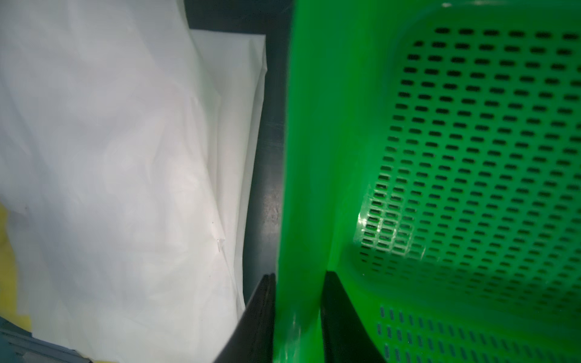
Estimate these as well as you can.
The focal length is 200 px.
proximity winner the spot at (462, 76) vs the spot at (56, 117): The spot at (462, 76)
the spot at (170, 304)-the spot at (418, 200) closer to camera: The spot at (418, 200)
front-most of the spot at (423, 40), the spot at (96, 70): The spot at (423, 40)
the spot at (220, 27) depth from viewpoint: 0.131 meters
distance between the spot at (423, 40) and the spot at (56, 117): 0.264 meters
